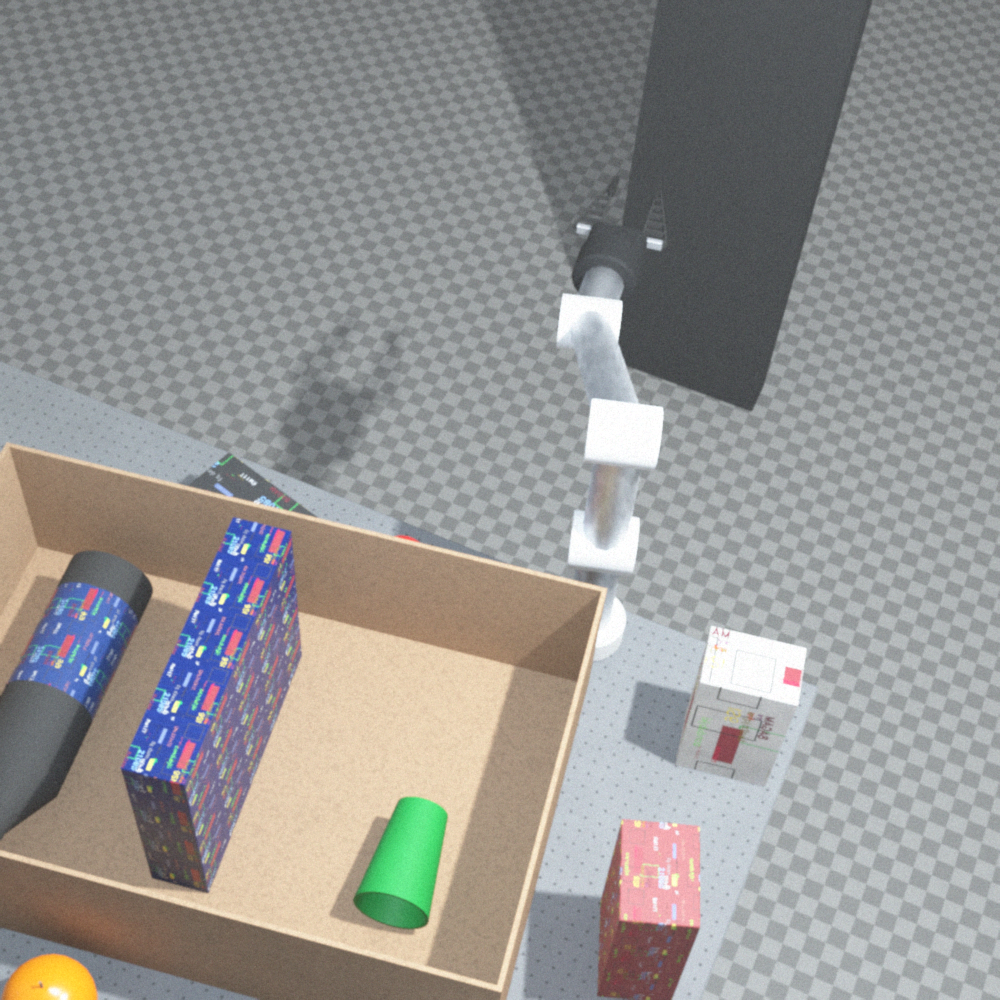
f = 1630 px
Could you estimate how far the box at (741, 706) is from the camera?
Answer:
5 feet
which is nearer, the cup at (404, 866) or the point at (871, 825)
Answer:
the cup at (404, 866)
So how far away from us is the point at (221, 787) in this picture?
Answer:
5 feet
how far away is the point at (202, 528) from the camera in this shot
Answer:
5 feet
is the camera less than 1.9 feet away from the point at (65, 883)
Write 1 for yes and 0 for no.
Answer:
0
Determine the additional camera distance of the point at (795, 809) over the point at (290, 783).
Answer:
3 feet
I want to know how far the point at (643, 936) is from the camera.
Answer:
4 feet
